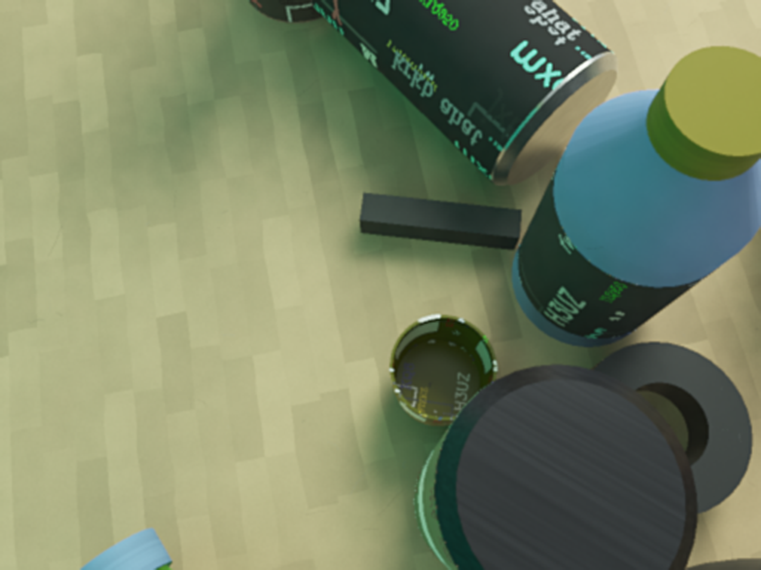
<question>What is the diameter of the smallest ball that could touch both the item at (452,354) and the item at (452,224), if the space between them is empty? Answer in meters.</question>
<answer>0.04</answer>
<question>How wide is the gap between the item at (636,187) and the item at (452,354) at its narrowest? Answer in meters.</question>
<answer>0.03</answer>
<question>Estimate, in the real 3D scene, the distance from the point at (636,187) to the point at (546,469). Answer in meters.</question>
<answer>0.08</answer>
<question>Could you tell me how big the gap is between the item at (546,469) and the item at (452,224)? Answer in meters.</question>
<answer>0.08</answer>
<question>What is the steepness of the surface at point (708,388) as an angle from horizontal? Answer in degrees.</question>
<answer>0</answer>
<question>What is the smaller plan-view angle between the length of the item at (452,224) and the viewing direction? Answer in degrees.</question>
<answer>81</answer>
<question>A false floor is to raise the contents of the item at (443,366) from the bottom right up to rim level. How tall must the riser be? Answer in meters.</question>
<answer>0.03</answer>
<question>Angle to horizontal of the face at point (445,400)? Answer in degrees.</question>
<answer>0</answer>
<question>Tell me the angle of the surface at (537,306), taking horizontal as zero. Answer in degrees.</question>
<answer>90</answer>
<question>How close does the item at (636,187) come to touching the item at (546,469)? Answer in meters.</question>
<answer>0.04</answer>
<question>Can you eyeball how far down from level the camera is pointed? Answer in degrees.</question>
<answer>72</answer>
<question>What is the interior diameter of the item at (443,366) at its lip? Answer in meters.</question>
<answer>0.04</answer>
